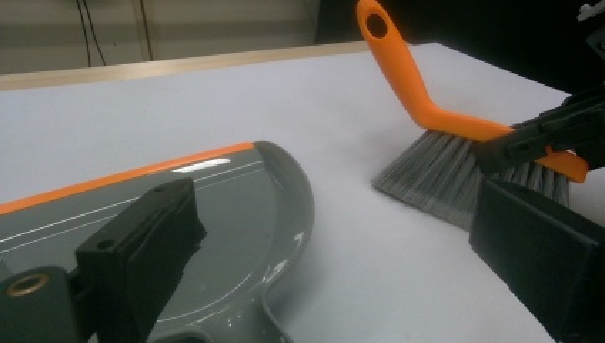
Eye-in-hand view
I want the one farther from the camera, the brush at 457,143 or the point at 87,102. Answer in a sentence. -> The more distant is the point at 87,102.
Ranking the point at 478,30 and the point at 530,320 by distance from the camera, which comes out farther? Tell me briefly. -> Farther: the point at 478,30
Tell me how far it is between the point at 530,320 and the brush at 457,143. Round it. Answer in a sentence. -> They're about 12 centimetres apart.
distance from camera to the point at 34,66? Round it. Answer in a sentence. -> Its depth is about 107 centimetres.
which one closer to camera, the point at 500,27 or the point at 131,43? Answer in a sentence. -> Pretty sure it's the point at 500,27.
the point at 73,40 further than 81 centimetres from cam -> yes
